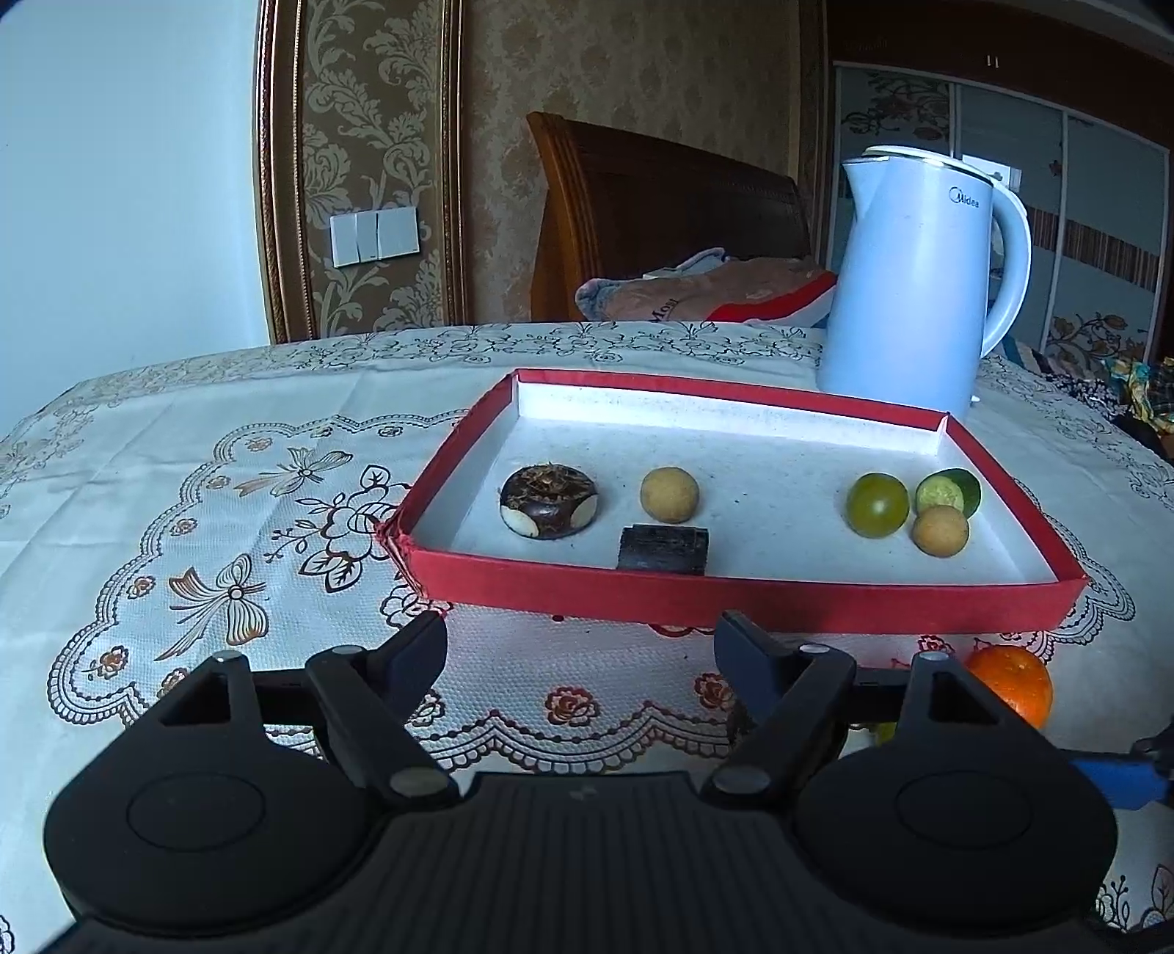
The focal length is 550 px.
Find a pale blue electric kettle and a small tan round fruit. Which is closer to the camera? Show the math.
Pale blue electric kettle: at (910, 329), depth ≈ 36.8 cm
Small tan round fruit: at (670, 494), depth ≈ 26.0 cm
Comparison: 26.0 < 36.8
Closer to the camera: small tan round fruit
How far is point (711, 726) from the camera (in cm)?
17.2
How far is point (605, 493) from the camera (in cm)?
29.6
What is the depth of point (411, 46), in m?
0.71
